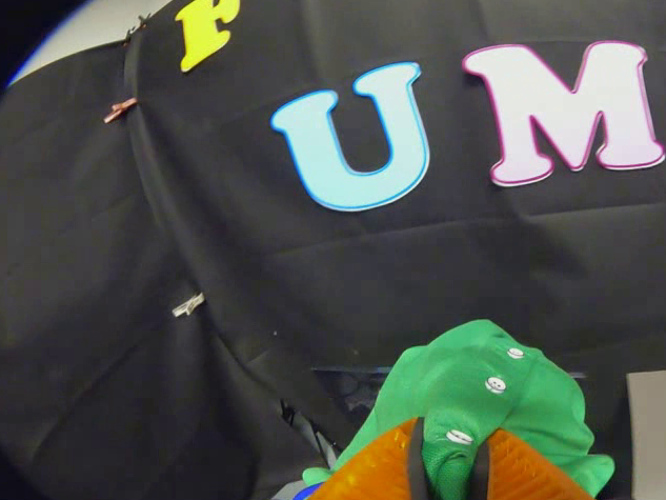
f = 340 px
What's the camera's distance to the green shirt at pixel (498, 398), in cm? 11.9 cm.
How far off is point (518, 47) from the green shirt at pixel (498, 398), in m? 0.647 m.
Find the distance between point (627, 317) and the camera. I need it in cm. 53.9 cm.
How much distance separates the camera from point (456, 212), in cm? 63.4 cm.
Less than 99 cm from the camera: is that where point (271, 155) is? Yes.
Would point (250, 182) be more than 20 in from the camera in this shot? Yes.
